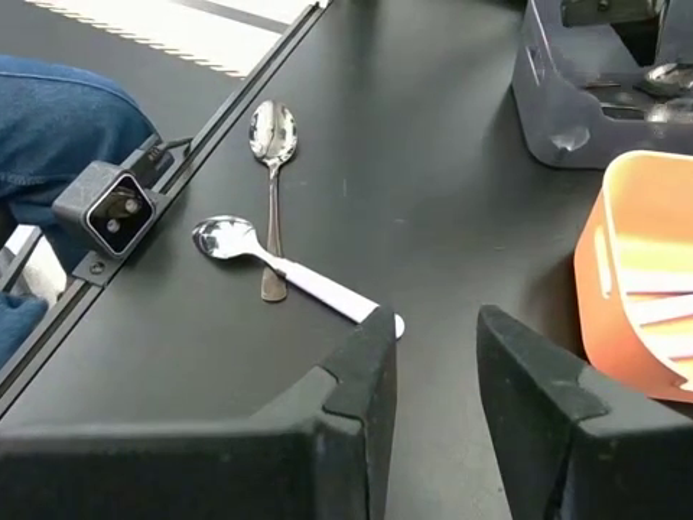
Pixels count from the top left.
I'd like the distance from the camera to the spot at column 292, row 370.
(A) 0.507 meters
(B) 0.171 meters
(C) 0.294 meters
(C) 0.294 meters
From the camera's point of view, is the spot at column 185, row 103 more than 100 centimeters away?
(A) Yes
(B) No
(A) Yes
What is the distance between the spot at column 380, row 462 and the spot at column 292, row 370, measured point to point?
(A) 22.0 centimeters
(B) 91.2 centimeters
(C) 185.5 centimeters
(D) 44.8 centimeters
(A) 22.0 centimeters
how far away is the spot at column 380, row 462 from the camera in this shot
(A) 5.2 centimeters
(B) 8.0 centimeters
(B) 8.0 centimeters
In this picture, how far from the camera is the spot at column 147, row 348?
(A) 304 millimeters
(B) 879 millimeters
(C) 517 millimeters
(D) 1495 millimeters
(A) 304 millimeters
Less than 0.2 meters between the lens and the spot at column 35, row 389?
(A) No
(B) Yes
(A) No
